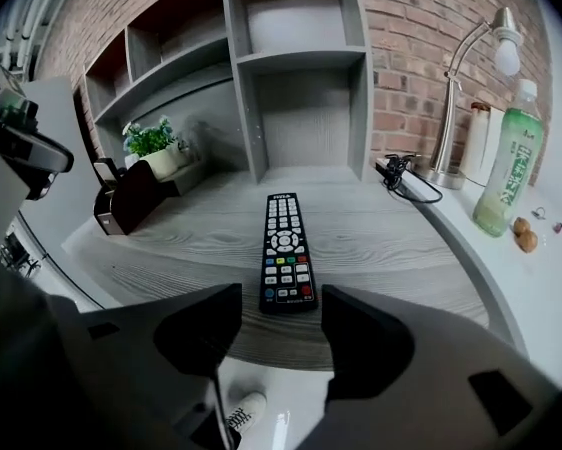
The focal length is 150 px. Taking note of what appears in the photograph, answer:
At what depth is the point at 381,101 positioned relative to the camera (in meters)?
0.29

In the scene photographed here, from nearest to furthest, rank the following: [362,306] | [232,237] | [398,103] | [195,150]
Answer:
[362,306], [232,237], [398,103], [195,150]

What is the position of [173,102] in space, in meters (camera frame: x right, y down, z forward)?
(-0.355, -0.398, 0.341)

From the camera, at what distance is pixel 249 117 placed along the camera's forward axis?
0.922ft

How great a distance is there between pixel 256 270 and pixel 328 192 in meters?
0.21

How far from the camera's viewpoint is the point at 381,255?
0.16 meters

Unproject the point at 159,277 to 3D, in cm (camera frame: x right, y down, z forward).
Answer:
(-15.9, 7.2, 16.4)

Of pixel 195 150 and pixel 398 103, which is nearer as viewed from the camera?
pixel 398 103

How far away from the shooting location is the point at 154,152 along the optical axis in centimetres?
32.1

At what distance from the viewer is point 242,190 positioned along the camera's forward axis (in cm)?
34.2

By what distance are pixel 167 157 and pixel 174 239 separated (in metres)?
0.30

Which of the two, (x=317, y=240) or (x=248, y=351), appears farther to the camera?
(x=317, y=240)

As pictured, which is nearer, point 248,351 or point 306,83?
point 248,351

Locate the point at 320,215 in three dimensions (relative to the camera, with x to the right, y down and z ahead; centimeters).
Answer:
(6.3, -1.5, 23.6)

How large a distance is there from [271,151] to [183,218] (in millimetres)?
312

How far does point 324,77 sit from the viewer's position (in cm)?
27.9

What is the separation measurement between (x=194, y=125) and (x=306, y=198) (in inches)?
17.51

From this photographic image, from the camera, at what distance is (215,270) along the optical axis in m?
0.17

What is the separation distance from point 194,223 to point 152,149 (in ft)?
0.97

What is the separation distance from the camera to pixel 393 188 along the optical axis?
0.27 metres

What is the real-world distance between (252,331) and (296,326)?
0.125 feet

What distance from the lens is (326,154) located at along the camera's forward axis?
1.346ft

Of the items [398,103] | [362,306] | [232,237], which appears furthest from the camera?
[398,103]
